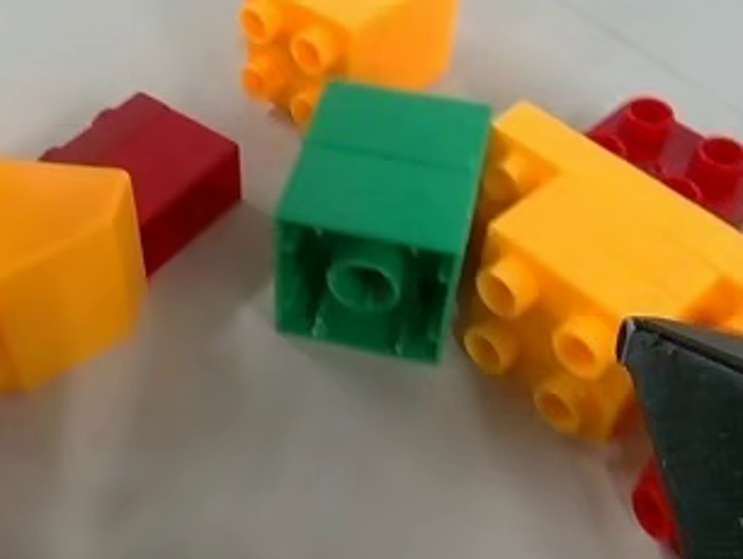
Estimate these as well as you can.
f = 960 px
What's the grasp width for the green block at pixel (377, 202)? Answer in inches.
1.2 in
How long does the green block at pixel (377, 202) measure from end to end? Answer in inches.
1.8 in
